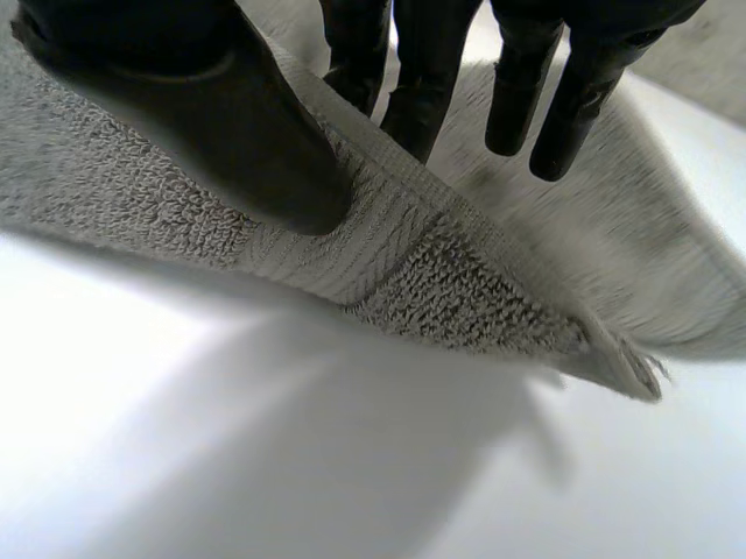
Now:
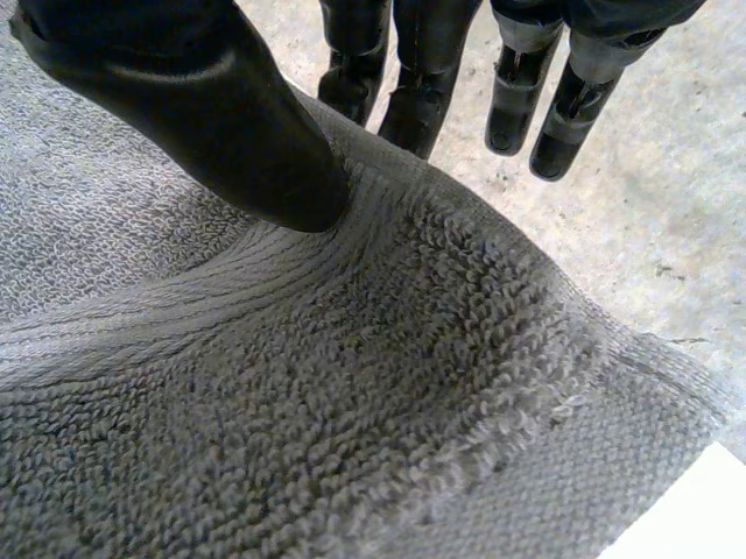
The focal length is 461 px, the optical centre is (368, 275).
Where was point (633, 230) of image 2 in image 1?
out of view
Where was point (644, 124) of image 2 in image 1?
out of view
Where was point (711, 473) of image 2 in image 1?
out of view
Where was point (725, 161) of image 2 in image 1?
out of view
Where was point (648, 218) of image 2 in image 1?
out of view
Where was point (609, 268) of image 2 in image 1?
out of view
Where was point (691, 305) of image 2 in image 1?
out of view
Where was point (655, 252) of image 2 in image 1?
out of view
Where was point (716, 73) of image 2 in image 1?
out of view
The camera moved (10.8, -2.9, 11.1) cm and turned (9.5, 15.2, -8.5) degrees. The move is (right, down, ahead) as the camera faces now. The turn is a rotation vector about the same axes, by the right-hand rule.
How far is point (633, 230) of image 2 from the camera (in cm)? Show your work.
Match in image 1: out of view, so can't triangulate
Depth ≈ 50.3 cm
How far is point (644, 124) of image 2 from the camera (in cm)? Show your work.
Match in image 1: out of view, so can't triangulate
Depth ≈ 48.0 cm
